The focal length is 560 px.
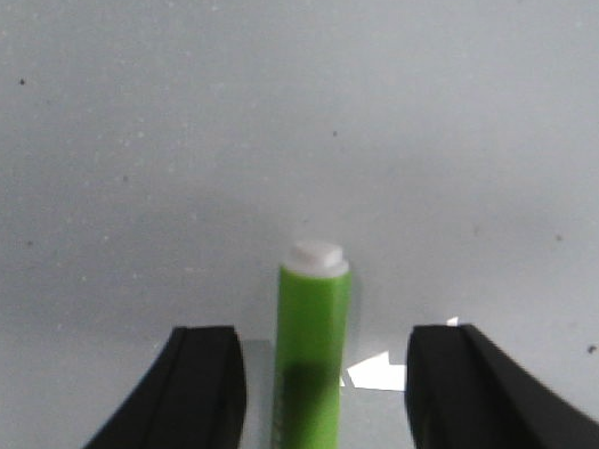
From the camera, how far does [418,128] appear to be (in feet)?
0.43

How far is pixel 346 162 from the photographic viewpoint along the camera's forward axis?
134mm

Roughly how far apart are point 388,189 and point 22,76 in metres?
0.09

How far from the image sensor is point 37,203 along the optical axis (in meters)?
0.14

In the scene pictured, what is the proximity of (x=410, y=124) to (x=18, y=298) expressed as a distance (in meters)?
0.10

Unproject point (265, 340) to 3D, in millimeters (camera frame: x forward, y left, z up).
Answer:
(141, 9, -29)

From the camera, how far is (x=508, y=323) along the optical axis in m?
0.14

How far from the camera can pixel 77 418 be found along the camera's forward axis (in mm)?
145

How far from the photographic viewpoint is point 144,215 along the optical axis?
136mm

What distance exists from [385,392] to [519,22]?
0.313ft

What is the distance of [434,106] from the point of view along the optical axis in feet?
0.43

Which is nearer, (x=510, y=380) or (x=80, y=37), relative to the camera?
(x=510, y=380)

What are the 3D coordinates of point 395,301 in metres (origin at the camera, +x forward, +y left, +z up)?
(0.140, -0.024, -0.019)

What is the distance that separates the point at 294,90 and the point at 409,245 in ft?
0.15

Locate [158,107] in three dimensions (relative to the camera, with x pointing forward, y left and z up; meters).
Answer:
(0.131, 0.033, 0.027)

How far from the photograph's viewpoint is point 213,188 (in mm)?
135

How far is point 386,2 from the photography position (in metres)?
0.13

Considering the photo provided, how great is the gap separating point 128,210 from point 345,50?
6.3 centimetres

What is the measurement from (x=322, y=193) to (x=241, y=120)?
2.6 cm

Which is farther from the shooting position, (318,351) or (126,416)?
(318,351)

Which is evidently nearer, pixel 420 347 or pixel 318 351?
pixel 420 347
